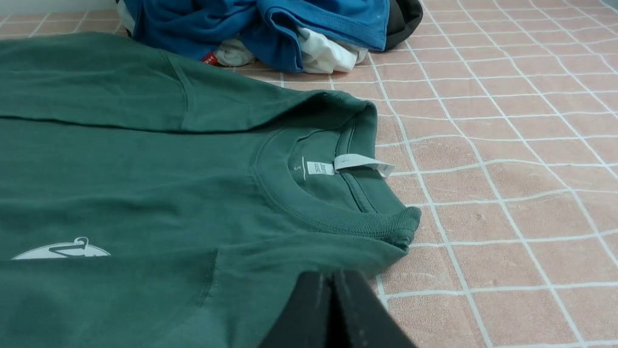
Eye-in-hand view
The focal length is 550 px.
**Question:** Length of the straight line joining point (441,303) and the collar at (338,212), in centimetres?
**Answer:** Around 9.0 cm

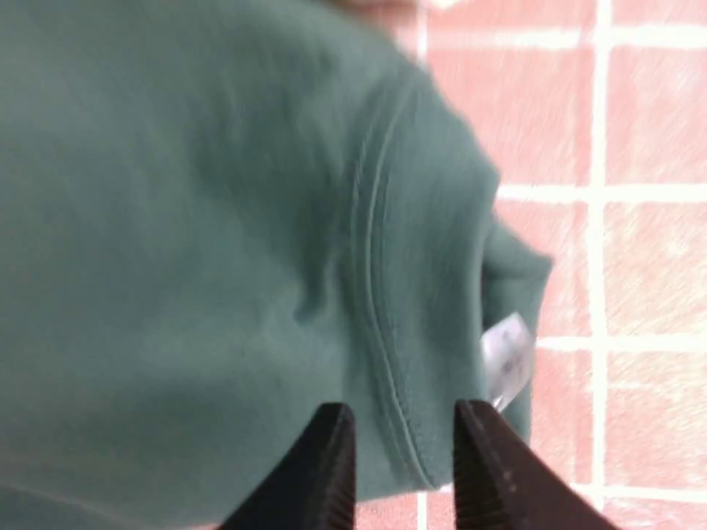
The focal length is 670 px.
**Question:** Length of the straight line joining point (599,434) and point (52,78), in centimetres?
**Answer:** Around 17.7 cm

